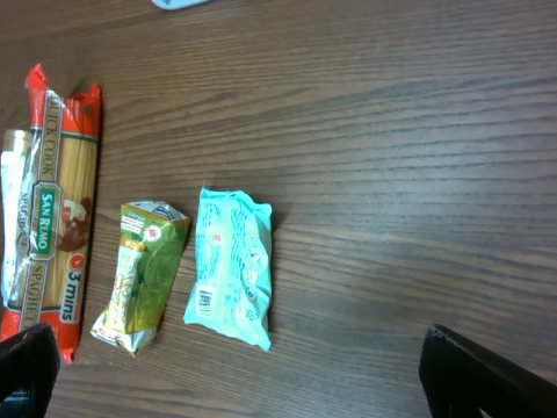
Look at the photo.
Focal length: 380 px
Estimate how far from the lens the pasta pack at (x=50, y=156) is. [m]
0.378 m

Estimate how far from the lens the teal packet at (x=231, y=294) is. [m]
0.315 m

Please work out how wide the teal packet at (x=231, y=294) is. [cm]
6.6 cm

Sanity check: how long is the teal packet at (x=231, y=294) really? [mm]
122 mm

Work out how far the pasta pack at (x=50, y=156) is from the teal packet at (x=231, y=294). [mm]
230 mm

